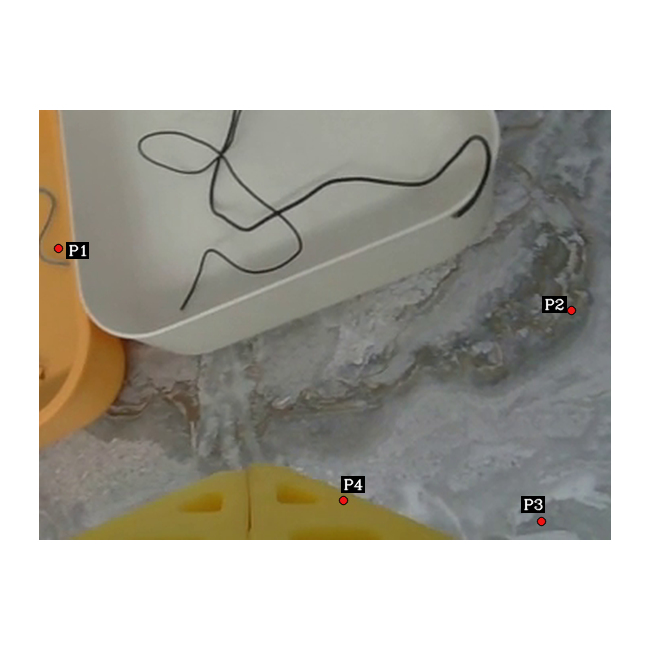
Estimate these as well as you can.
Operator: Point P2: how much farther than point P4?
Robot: Approx. 27.6 centimeters
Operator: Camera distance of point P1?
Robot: Approx. 46.8 centimeters
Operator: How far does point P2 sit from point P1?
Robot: Approx. 36.3 centimeters
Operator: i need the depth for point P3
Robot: Approx. 33.5 centimeters
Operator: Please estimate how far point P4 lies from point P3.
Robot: Approx. 28.2 centimeters
